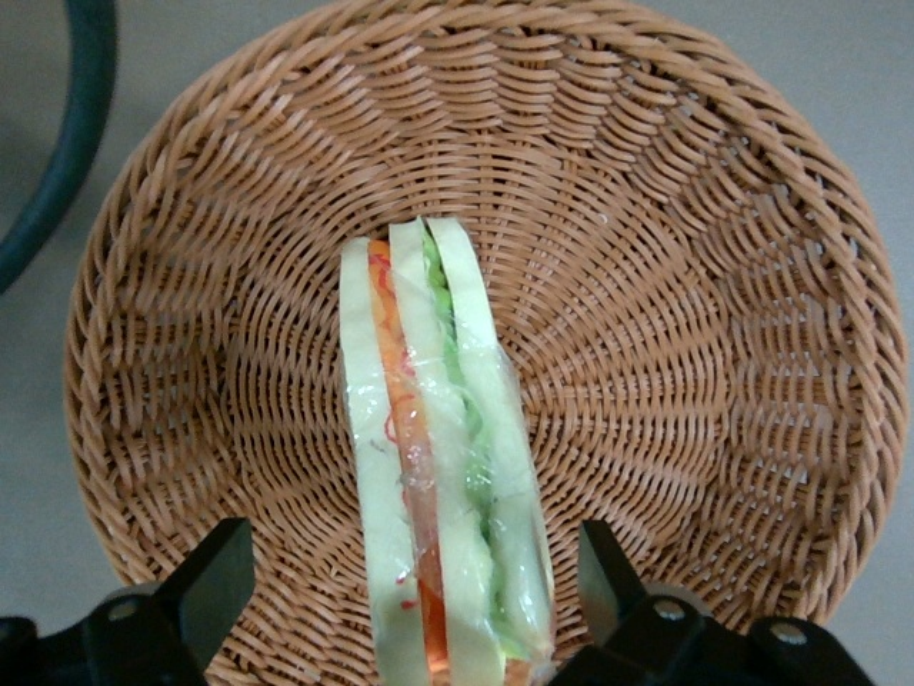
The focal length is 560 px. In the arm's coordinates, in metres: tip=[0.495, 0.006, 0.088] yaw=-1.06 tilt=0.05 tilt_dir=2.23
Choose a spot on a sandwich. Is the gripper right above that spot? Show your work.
Sandwich: at (444, 473)
Where the gripper would land: (419, 527)
Error right in the picture ≈ 0.009 m
Error up in the picture ≈ 0.022 m
Picture right, in the arm's axes = (cos(yaw), sin(yaw)) = (cos(-1.06), sin(-1.06)) = (0.489, -0.872)
Picture up, in the arm's axes = (-sin(yaw), cos(yaw)) = (0.872, 0.489)
Move = error right × picture right + error up × picture up = 0.009 × (0.489, -0.872) + 0.022 × (0.872, 0.489) = (0.024, 0.003) m
Goal = tip + move = (0.495, 0.006) + (0.024, 0.003) = (0.519, 0.009) m
Length of the move = √(0.024² + 0.003²) = 0.024 m
Lined up (within 0.02 m)? 0.024 ≥ 0.02, so no
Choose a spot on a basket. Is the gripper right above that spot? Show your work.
Basket: at (686, 257)
Where the gripper would land: (419, 527)
Error right in the picture ≈ 0.099 m
Error up in the picture ≈ 0.077 m
Picture right, in the arm's axes = (cos(yaw), sin(yaw)) = (cos(-1.06), sin(-1.06)) = (0.489, -0.872)
Picture up, in the arm's axes = (-sin(yaw), cos(yaw)) = (0.872, 0.489)
Move = error right × picture right + error up × picture up = 0.099 × (0.489, -0.872) + 0.077 × (0.872, 0.489) = (0.116, -0.049) m
Goal = tip + move = (0.495, 0.006) + (0.116, -0.049) = (0.611, -0.043) m
Length of the move = √(0.116² + (-0.049)²) = 0.126 m
Lined up (within 0.02 m)? 0.126 ≥ 0.02, so no
